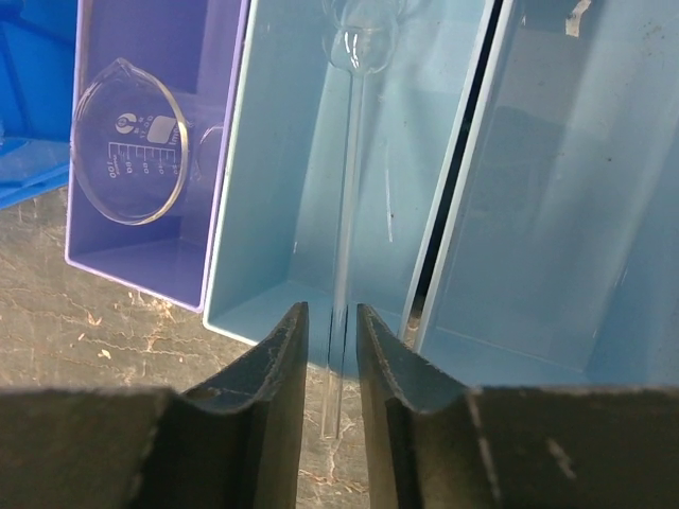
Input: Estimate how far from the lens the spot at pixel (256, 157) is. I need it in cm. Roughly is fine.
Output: Approx. 15 centimetres
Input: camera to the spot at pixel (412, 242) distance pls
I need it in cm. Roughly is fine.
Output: Approx. 20 centimetres
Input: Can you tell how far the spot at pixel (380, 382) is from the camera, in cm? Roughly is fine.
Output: Approx. 8 centimetres
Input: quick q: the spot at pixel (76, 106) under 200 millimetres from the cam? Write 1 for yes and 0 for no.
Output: 1
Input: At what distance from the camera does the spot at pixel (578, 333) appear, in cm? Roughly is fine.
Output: Approx. 18 centimetres
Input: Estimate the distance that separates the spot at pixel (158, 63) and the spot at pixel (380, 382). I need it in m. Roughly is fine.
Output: Approx. 0.18 metres
